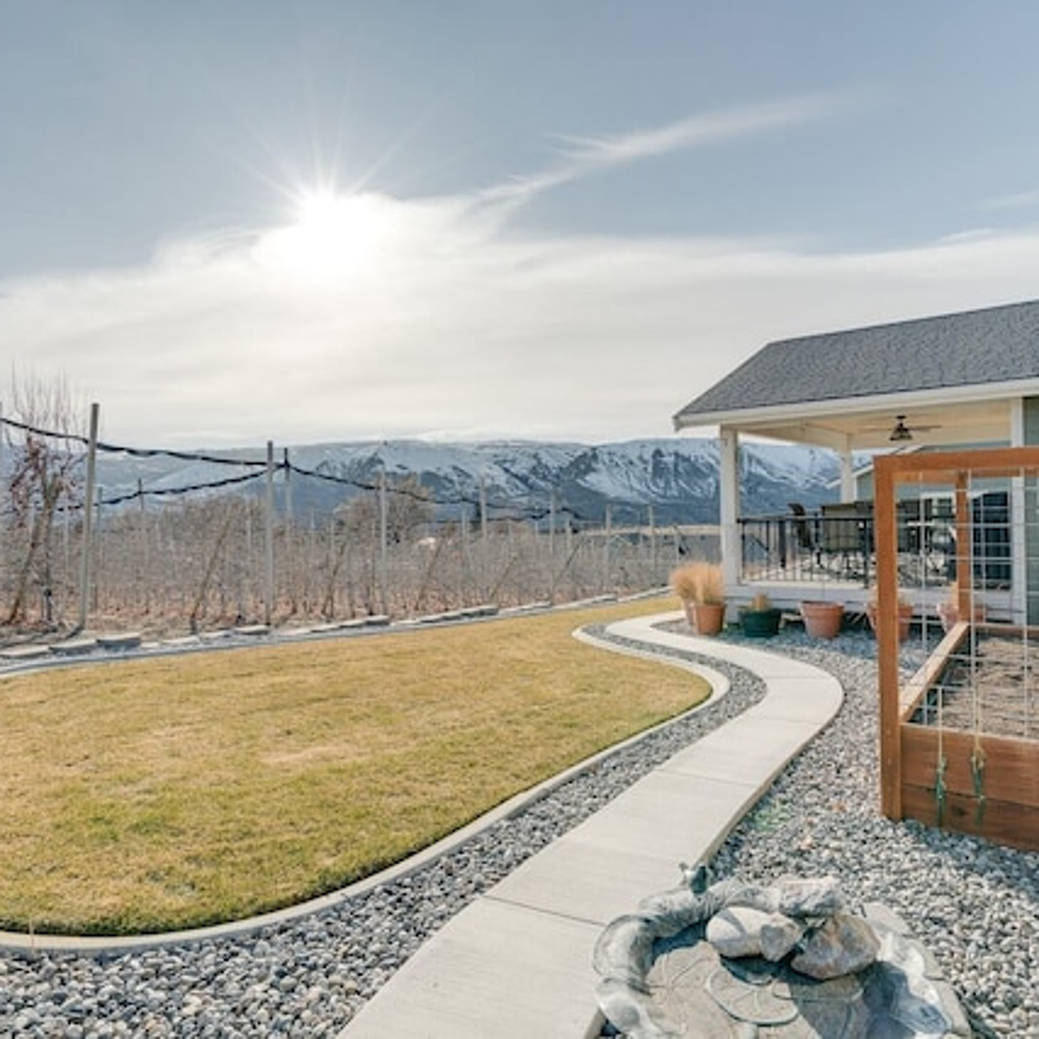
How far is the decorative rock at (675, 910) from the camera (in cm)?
240.3
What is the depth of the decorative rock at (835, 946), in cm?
213.9
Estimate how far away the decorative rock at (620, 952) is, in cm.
222.7
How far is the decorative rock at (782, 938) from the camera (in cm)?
215.6
